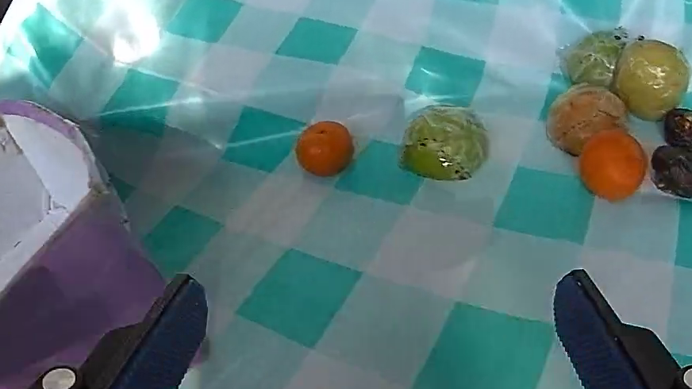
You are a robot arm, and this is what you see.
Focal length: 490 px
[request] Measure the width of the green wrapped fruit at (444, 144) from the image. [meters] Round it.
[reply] 0.06
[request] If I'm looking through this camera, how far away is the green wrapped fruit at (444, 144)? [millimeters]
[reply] 316
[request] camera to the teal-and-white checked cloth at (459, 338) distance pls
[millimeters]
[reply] 230
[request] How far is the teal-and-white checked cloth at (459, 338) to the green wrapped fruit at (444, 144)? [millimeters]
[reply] 130
